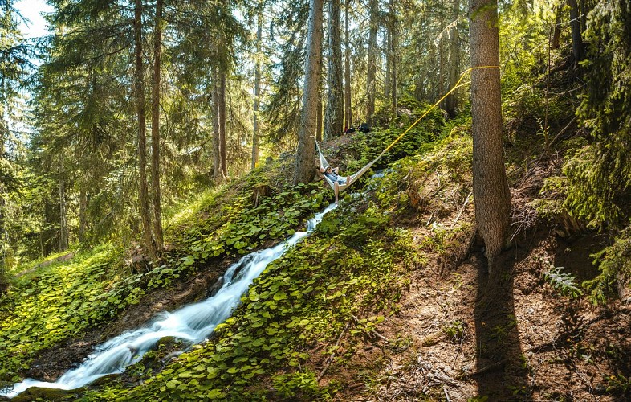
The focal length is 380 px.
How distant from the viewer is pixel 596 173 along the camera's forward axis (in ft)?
8.72

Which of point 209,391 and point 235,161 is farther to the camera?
point 235,161

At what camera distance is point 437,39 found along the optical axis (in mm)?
8391

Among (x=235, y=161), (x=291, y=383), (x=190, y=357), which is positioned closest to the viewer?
(x=291, y=383)

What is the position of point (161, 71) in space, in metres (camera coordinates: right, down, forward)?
(-3.41, -2.86, 8.39)

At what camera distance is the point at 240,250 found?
7305mm

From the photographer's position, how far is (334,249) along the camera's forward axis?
560 cm

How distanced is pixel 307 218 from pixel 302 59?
6057 mm

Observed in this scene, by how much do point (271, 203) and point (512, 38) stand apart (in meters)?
6.31

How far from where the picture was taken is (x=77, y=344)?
6.53 m

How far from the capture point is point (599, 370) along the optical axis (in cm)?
269

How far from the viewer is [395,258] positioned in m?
4.82

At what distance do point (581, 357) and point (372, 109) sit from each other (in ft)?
35.0

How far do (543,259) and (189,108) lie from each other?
811 cm

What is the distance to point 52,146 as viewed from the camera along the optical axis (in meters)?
8.02

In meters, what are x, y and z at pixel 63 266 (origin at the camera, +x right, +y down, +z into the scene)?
(-7.24, 1.88, 10.88)

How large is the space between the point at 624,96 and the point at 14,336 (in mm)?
9737

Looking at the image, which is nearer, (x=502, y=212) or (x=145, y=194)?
(x=502, y=212)

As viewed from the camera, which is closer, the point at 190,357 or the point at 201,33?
the point at 190,357

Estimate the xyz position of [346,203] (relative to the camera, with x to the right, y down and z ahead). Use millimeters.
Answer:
(571, 37, 6992)

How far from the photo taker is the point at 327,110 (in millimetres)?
11469

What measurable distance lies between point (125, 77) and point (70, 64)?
1054 mm

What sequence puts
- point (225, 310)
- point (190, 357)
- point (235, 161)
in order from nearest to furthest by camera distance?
1. point (190, 357)
2. point (225, 310)
3. point (235, 161)
